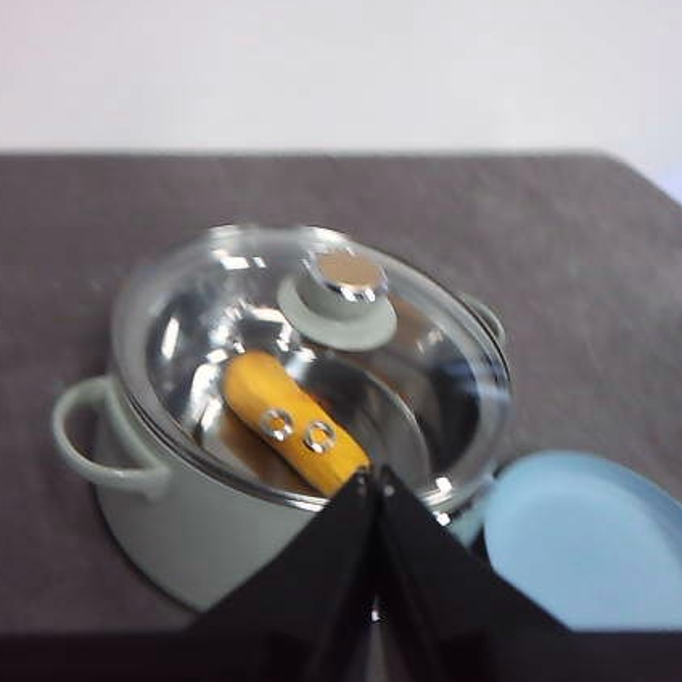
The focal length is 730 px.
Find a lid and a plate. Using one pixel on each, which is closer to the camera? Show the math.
Lid: at (370, 335), depth ≈ 40.3 cm
Plate: at (584, 536), depth ≈ 55.6 cm
Compare the depths: 40.3 < 55.6
Closer: lid
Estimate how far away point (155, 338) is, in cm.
42.2
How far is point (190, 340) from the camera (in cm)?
46.6
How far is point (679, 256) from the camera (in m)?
0.98
